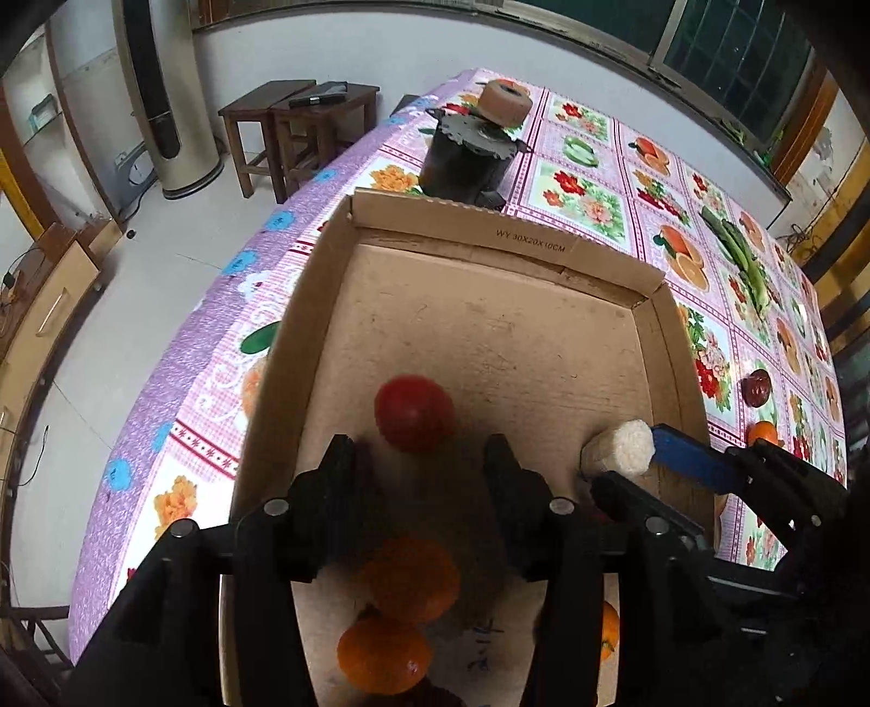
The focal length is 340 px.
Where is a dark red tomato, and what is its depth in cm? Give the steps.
Position in the image: (415, 418)
Endpoints: (374, 413), (454, 413)
Span in the image = 454 - 374 = 80 px
Physical span ~ 3.0 cm
Distance = focal length * physical span / span in the image = 340 * 3.0 / 80 = 12.8 cm
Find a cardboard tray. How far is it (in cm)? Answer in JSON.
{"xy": [551, 337], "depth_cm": 17.6}
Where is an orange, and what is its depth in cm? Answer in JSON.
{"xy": [412, 578], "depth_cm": 9.1}
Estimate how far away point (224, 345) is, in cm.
15.0
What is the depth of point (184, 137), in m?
1.047
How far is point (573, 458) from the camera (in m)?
0.146
